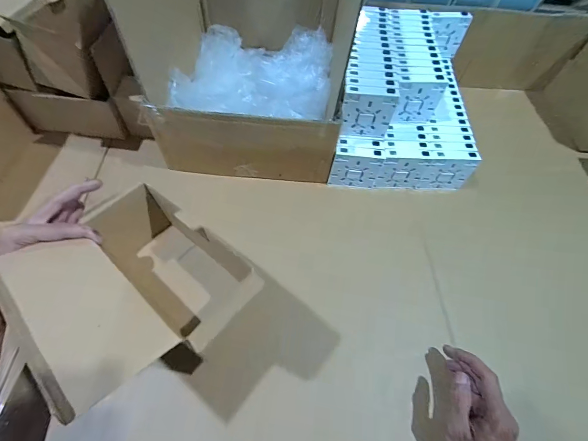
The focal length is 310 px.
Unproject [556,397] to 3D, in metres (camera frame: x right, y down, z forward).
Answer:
(0.533, 0.358, 0.645)

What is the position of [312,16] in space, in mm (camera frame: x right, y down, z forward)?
(36, -405, 596)

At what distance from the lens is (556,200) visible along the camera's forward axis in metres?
0.71

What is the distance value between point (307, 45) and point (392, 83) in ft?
0.76

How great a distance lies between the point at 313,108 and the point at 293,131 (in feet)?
0.37

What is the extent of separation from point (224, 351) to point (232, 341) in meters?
0.02

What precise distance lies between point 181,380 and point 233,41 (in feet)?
1.99

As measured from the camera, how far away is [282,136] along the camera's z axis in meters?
0.49

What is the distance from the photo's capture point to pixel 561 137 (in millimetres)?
708

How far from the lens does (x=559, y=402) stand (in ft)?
2.10

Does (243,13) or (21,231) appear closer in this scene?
(21,231)

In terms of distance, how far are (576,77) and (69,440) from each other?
3.602 feet

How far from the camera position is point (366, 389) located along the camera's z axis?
0.43 m

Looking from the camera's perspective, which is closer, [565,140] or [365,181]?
[365,181]

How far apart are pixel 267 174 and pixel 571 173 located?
65.3 cm

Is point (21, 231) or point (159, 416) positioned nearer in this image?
point (21, 231)

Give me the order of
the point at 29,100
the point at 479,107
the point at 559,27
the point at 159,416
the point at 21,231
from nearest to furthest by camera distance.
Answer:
the point at 21,231, the point at 159,416, the point at 29,100, the point at 559,27, the point at 479,107

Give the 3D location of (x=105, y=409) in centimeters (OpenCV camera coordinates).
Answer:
(-22.8, 22.7, 37.9)

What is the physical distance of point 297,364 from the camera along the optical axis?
42.9 centimetres

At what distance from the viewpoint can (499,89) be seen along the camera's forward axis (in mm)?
787

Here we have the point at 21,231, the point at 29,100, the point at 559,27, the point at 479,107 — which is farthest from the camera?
the point at 479,107

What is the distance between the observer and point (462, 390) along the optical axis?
0.37 m

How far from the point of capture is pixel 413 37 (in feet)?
1.82
